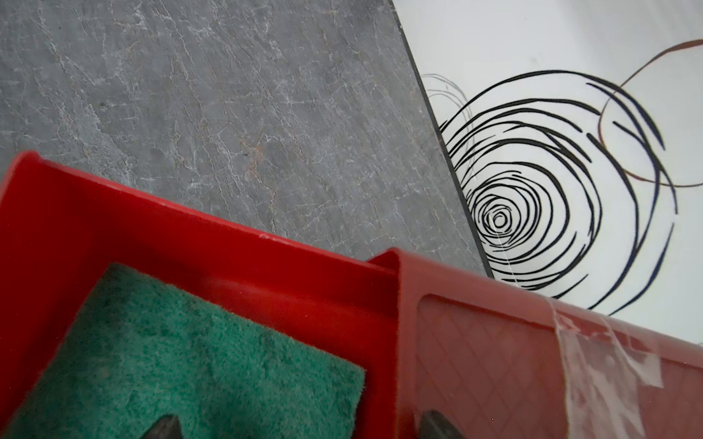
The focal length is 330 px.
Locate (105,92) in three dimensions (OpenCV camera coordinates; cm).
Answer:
(-23.9, -11.6, 29.1)

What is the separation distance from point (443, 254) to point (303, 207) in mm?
198

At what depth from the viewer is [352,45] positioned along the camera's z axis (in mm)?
496

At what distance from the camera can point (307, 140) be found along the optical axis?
0.396m

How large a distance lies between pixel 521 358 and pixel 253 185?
0.283m

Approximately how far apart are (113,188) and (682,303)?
19.52 inches

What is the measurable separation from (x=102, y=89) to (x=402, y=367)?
359mm

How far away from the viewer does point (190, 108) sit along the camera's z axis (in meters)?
0.332

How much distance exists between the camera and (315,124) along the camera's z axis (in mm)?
411

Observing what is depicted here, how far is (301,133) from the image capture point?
15.56 inches

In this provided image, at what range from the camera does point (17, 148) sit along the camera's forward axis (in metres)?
0.238

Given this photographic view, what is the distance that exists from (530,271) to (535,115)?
0.188m

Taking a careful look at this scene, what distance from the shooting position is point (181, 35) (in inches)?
14.01

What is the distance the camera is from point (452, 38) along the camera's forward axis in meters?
0.540

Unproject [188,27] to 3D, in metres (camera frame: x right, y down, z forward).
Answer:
(-0.190, -0.206, 0.364)

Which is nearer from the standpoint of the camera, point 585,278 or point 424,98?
point 585,278

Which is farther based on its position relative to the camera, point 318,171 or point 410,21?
point 410,21

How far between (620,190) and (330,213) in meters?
0.313

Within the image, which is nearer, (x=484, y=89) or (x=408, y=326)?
(x=408, y=326)

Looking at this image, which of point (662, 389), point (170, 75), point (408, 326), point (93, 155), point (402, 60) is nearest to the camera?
point (408, 326)

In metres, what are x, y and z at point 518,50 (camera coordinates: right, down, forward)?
(0.208, -0.200, 0.473)

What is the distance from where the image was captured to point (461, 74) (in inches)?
20.95

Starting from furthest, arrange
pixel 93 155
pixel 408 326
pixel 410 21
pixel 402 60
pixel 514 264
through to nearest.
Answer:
pixel 410 21 → pixel 402 60 → pixel 514 264 → pixel 93 155 → pixel 408 326
